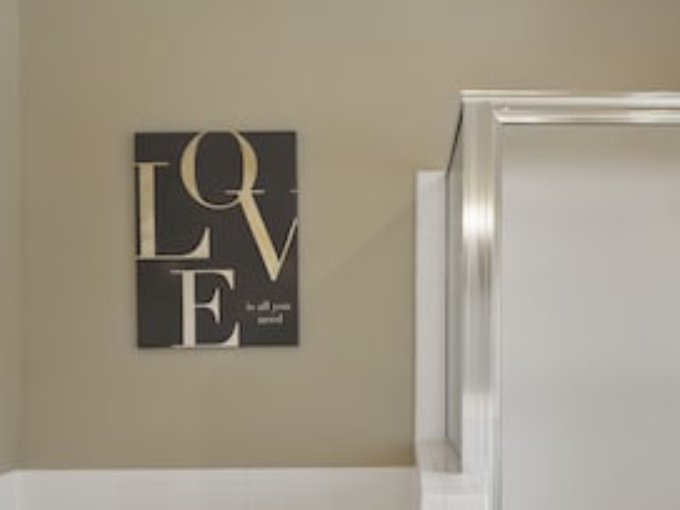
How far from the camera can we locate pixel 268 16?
12.5ft

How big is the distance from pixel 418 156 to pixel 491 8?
587mm

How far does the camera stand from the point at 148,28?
383 cm

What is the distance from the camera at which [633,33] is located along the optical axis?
12.3ft

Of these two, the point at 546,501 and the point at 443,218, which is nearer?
the point at 546,501

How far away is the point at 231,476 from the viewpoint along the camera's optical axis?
3669 mm

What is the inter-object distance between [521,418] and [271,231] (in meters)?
1.43

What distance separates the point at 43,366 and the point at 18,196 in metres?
0.61

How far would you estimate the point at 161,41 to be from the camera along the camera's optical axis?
3.82 metres

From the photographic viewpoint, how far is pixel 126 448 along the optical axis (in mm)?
3719

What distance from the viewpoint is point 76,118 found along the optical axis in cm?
384

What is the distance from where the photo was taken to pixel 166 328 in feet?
12.2

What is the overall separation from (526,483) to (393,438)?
1.12 metres

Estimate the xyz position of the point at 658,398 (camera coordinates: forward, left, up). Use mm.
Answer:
(2581, -819, -368)

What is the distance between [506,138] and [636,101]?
0.34 meters

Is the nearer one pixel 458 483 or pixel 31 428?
pixel 458 483

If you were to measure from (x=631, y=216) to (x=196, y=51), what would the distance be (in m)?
1.83

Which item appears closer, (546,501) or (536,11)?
(546,501)

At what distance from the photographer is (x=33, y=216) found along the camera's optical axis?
12.5 ft

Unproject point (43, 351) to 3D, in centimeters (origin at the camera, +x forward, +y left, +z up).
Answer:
(377, 106, -35)

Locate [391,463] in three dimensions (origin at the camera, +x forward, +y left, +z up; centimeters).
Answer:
(366, -19, -75)
